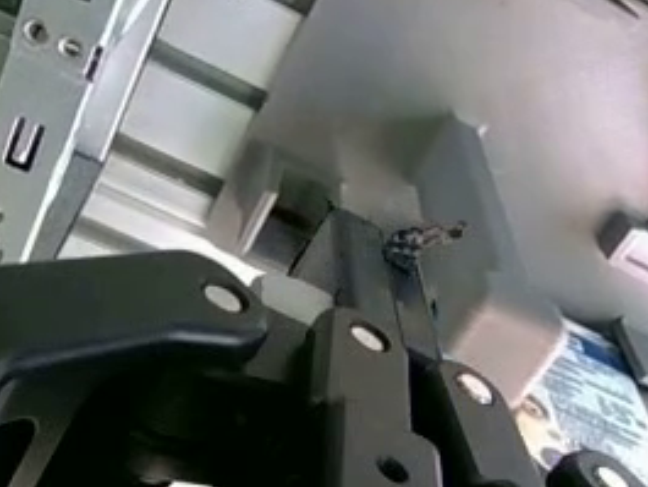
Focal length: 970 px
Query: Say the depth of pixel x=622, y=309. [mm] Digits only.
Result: 402
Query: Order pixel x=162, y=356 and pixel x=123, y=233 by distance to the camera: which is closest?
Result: pixel x=162, y=356
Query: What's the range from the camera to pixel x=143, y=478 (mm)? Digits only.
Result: 111
